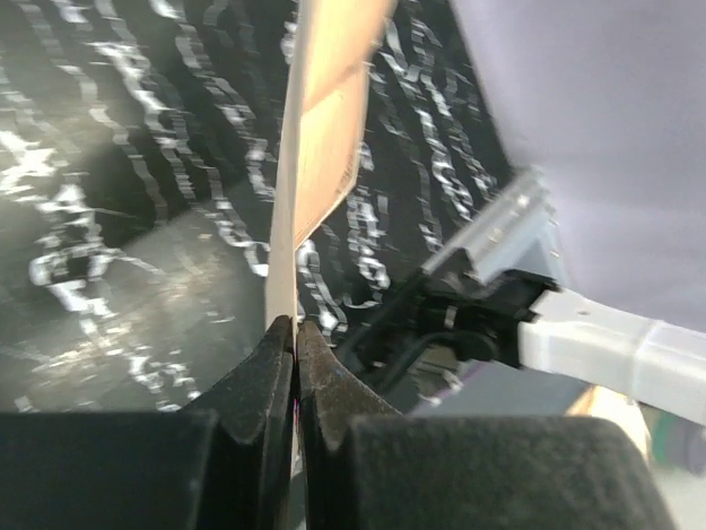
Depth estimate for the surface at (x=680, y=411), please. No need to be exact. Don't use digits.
Thirty-eight centimetres.
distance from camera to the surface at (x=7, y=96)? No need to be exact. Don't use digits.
Thirty-one centimetres.
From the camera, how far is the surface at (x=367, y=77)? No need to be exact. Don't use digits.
Fifty-one centimetres.
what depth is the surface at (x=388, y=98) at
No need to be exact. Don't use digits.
Fifty-three centimetres.
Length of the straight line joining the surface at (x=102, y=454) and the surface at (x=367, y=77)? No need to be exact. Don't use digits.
Fifty-three centimetres.
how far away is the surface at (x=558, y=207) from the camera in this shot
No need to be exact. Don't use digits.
Seventy-two centimetres.
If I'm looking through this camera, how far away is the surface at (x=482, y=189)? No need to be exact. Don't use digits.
Sixty-four centimetres.
